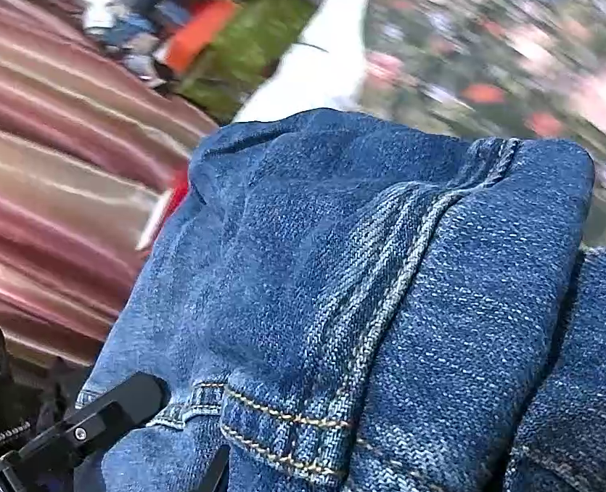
Prompt: Order the spot at pixel (69, 194) and the spot at pixel (193, 43) by distance to the camera: which is closest?
Response: The spot at pixel (193, 43).

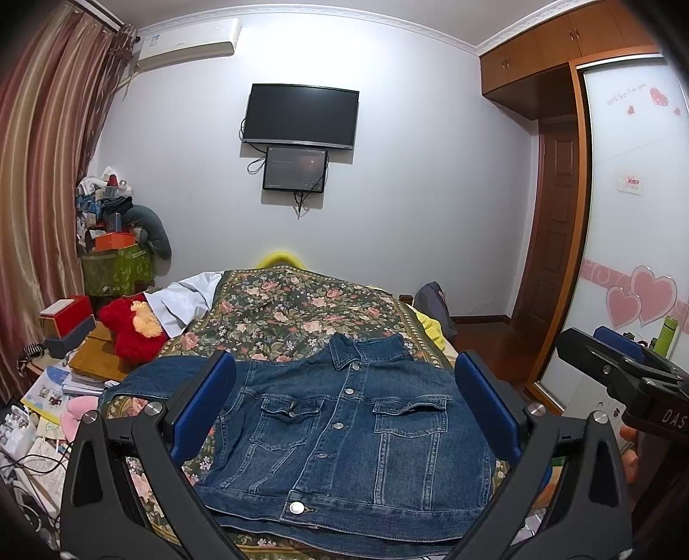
Prompt: Order the spot at pixel (411, 371) and the spot at pixel (239, 110) by distance to the camera: which is closest?
Response: The spot at pixel (411, 371).

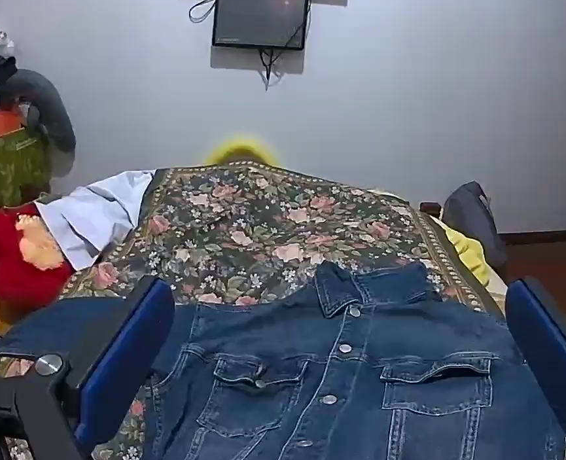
Prompt: Order the spot at pixel (247, 45) and the spot at pixel (491, 370) by distance to the camera: which is closest?
Response: The spot at pixel (491, 370).

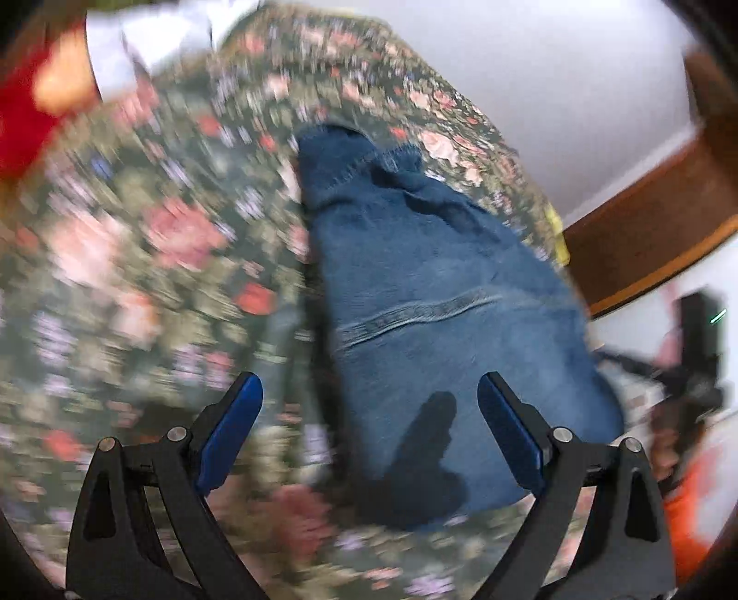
Prompt: Order the spot at pixel (278, 477) and the spot at pixel (217, 125) by distance to the camera: which is closest?
Response: The spot at pixel (278, 477).

